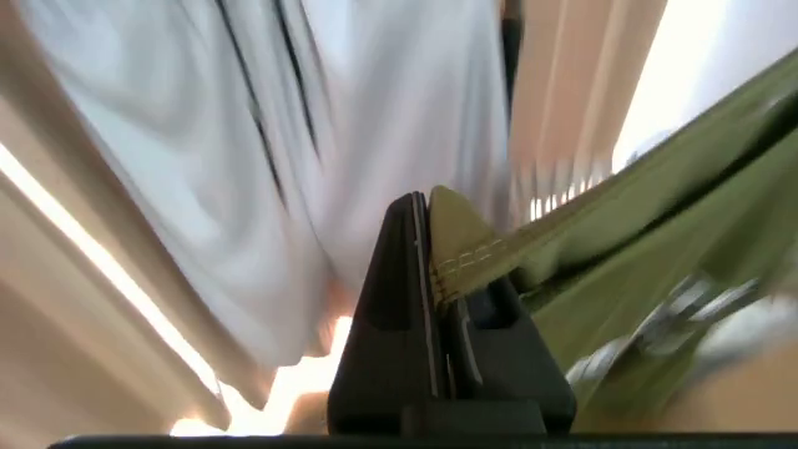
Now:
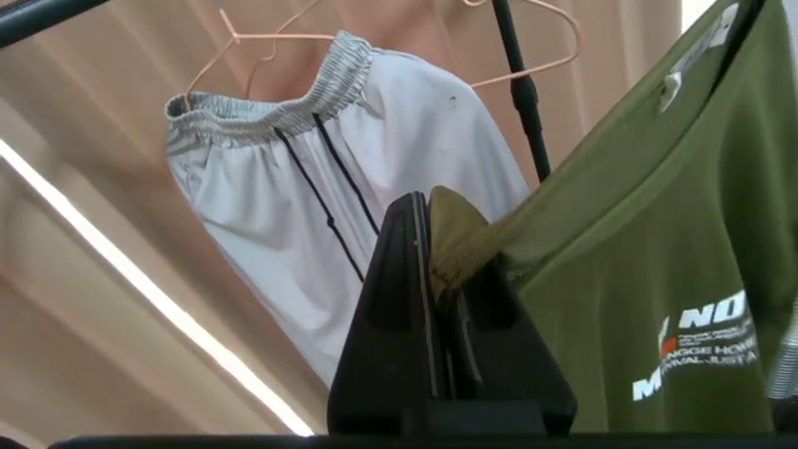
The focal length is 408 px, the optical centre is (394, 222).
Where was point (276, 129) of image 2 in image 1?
out of view
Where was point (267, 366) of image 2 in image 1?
[150, 270]
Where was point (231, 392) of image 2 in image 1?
[100, 290]
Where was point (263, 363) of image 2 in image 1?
[146, 266]
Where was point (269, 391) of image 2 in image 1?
[149, 297]
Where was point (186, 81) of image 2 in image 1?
out of view
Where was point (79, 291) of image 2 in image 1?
out of view
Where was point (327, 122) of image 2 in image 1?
out of view
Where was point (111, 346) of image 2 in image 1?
out of view
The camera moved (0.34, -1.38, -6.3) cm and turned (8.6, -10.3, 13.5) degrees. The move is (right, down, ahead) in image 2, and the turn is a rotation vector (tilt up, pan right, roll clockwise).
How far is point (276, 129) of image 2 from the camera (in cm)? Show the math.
Same point in image 1: out of view, so can't triangulate
Estimated depth ≈ 41.2 cm
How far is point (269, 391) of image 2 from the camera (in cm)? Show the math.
Same point in image 1: (149, 297)
Lens distortion: small
With the camera's turn undone = (149, 297) rotated by (-8.6, 10.3, -13.5) degrees = (260, 399)
Disparity in x = 260 − 269 = -9 px, too small to triangulate
Estimated depth ≈ 70.3 cm
